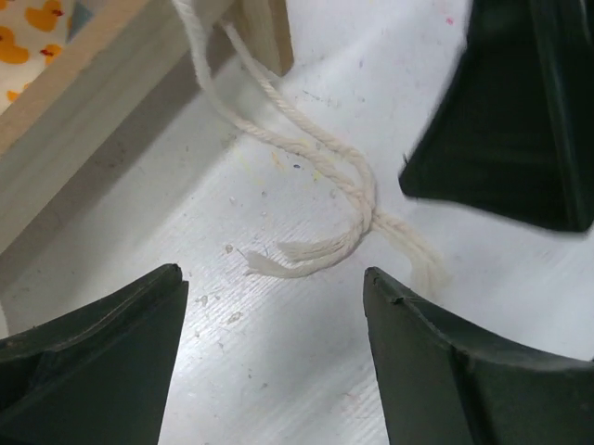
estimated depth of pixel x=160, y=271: 130mm
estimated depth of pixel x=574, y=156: 106mm
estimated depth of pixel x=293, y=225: 265mm
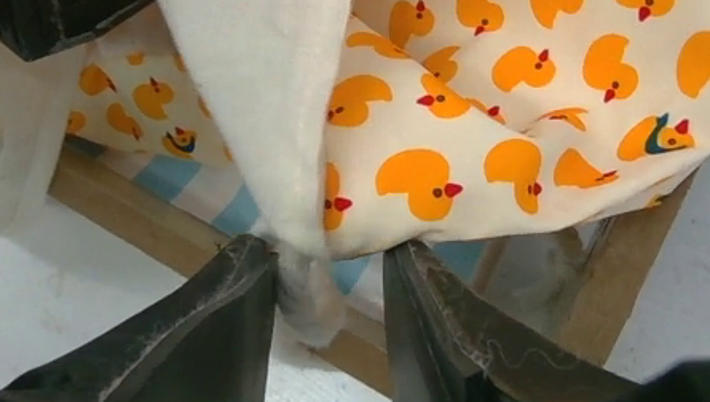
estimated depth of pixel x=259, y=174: 139mm
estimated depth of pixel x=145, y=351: 84mm
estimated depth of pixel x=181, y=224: 240mm
